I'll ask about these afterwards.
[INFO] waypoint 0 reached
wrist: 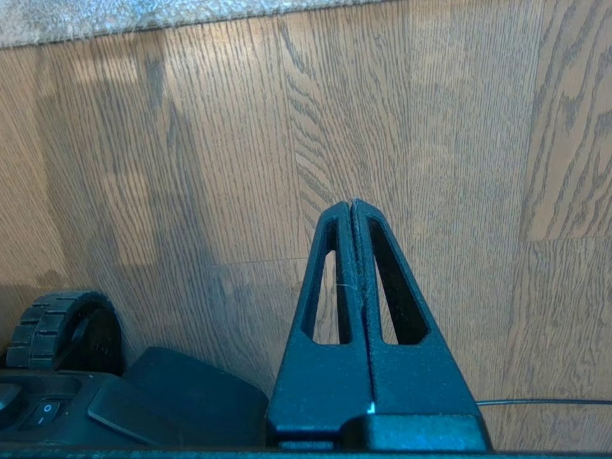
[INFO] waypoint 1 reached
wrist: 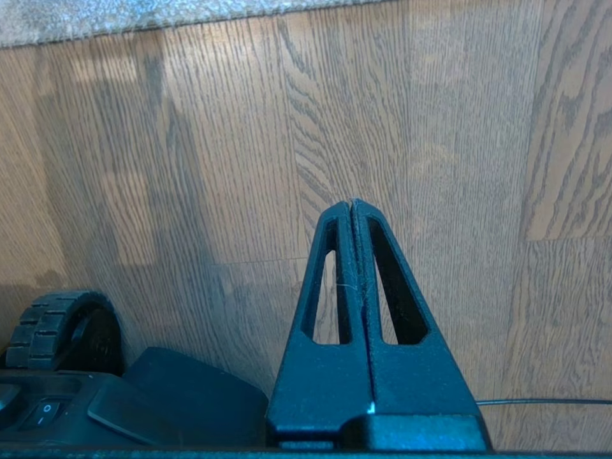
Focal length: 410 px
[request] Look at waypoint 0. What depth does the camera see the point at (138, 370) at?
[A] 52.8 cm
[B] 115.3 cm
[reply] A
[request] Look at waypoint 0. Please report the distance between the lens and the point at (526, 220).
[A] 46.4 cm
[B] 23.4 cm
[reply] A
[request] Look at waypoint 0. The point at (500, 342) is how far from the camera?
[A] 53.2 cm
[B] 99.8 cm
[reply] A
